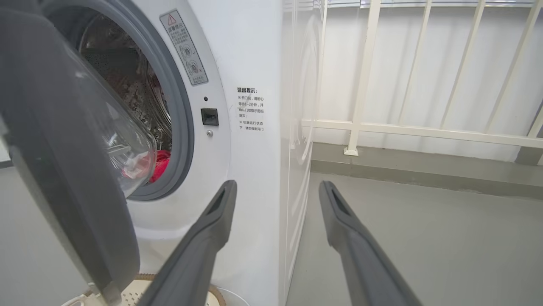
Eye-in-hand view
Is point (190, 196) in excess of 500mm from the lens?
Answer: No
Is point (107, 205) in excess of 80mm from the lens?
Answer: Yes
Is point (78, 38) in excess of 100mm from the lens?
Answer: Yes
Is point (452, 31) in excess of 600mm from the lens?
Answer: Yes
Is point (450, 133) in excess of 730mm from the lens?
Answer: Yes
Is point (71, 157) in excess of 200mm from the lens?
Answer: No
